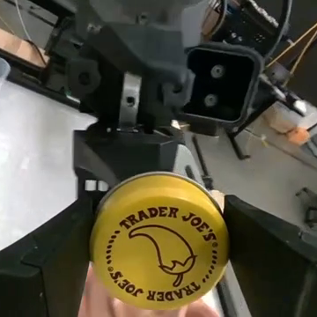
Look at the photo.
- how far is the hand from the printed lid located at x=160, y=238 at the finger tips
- Estimated at 2.1 centimeters.
